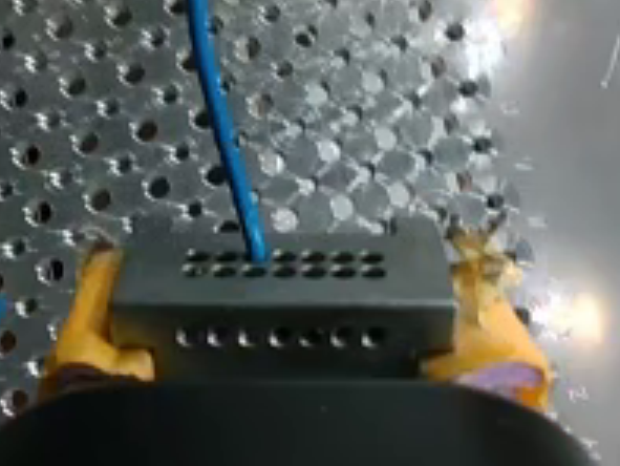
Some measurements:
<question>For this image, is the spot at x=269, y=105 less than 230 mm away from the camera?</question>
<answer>No</answer>
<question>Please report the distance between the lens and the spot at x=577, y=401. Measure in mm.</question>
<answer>319 mm</answer>
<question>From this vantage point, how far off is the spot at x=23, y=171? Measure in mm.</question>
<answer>310 mm</answer>
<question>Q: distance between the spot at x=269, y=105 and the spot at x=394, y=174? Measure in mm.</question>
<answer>49 mm</answer>
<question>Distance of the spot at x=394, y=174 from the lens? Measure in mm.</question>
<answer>318 mm</answer>
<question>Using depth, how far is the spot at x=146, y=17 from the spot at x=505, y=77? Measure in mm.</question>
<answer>123 mm</answer>
